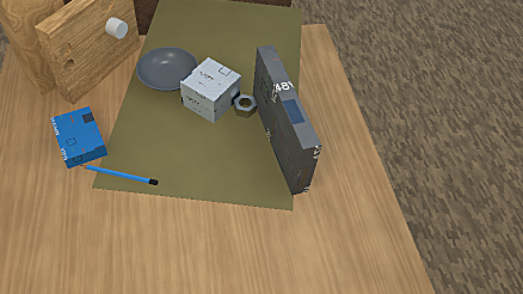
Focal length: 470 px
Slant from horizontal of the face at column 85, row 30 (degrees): 90
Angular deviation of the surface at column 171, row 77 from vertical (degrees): 90
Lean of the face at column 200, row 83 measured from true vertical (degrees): 90
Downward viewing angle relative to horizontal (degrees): 53
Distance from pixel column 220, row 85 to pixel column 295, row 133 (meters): 0.21
